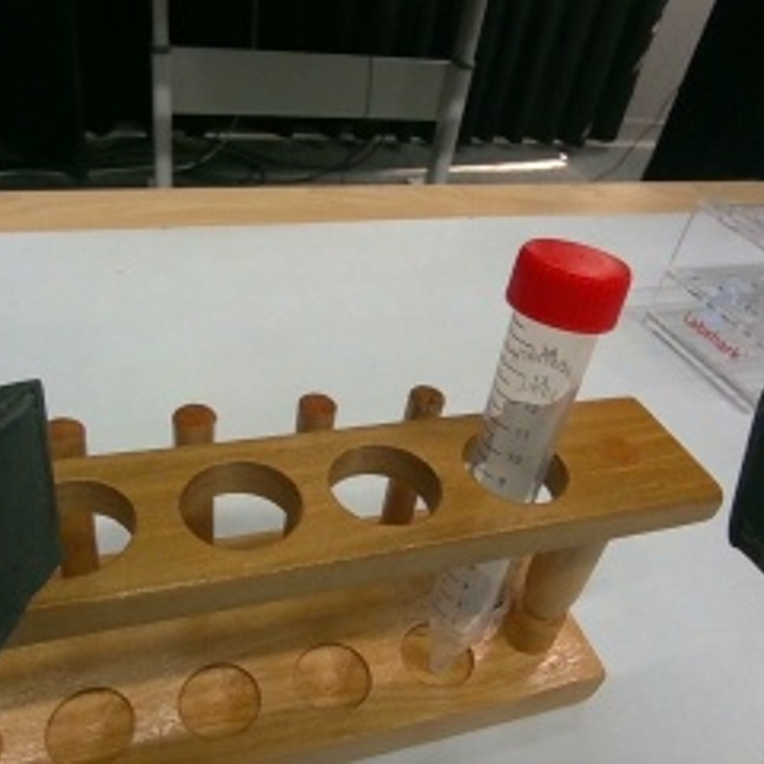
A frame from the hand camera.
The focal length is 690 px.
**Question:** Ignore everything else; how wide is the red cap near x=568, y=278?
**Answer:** 0.8 in.

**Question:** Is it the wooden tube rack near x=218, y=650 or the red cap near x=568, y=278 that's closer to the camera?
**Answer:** The red cap.

